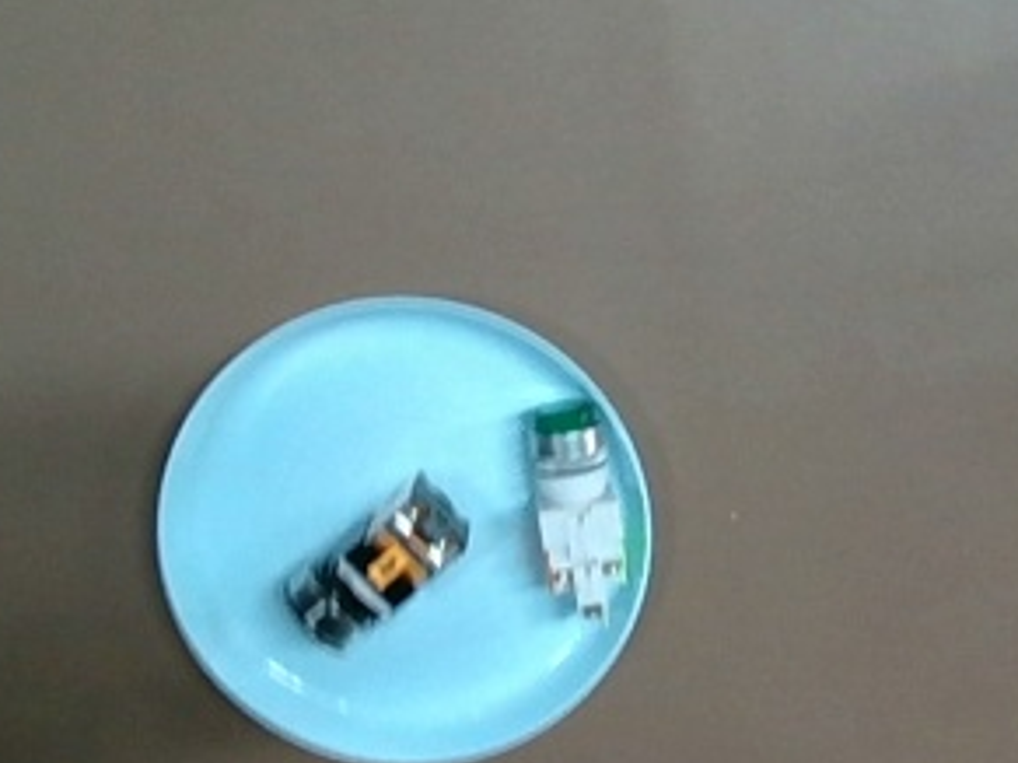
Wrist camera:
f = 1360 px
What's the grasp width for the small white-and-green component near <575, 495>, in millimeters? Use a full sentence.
Side to side, the width of the small white-and-green component near <575, 495> is about 31 millimeters.
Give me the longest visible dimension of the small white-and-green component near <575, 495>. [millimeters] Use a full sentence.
Tip to tip, the small white-and-green component near <575, 495> measures about 81 millimeters.
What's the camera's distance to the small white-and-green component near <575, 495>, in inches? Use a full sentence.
In camera coordinates, the small white-and-green component near <575, 495> has a depth of 19.7 inches.
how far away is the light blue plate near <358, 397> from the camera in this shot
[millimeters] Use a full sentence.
The camera is separated from the light blue plate near <358, 397> by 509 millimeters.
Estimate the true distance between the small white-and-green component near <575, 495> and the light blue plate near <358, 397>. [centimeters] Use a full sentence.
The distance of the small white-and-green component near <575, 495> from the light blue plate near <358, 397> is about 9.0 centimeters.
